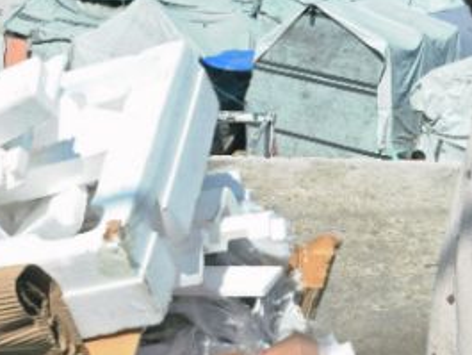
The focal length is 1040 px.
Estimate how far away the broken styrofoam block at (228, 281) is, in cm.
249.0
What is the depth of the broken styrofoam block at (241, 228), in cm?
268.2
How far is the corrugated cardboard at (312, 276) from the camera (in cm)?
279.7
